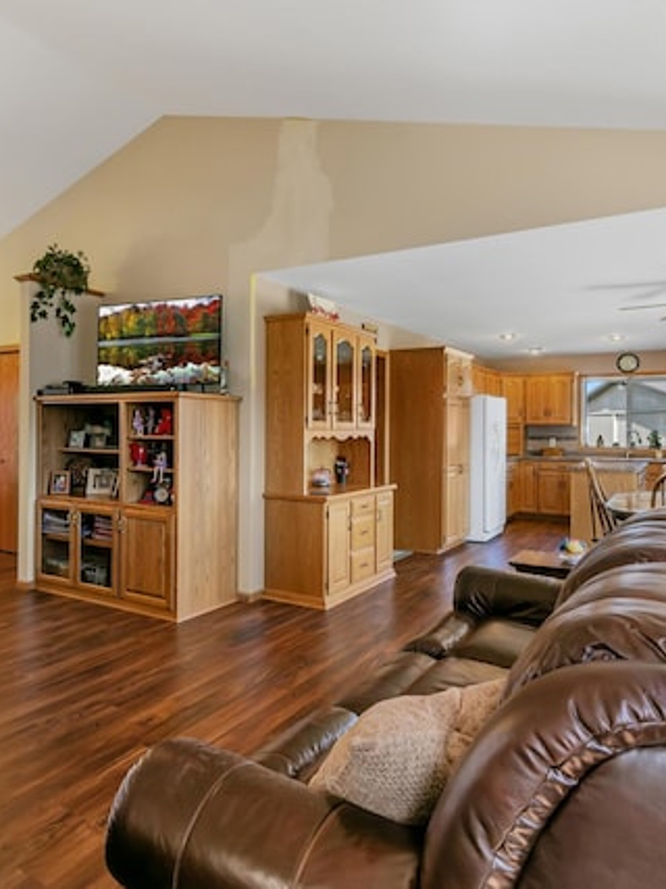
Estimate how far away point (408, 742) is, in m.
1.117
